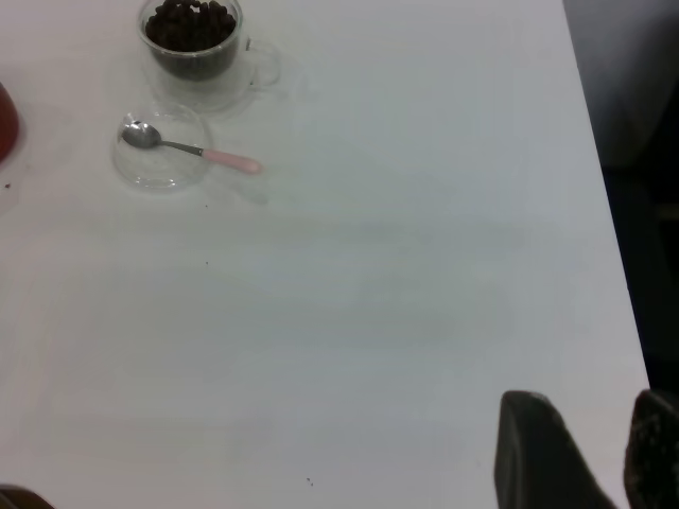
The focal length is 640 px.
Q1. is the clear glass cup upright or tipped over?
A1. Upright

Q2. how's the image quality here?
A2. A bit soft and dim, but readable

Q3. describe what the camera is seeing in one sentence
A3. A white tabletop seen from above, with a clear glass cup of dark brown pieces, a small spoon with a pink handle on a clear round dish, and black gripper fingers at the lower right.

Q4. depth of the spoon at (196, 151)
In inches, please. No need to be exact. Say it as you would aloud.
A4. twenty-two inches

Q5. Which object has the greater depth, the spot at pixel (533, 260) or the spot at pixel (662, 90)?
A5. the spot at pixel (662, 90)

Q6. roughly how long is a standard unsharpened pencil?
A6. About 19 cm

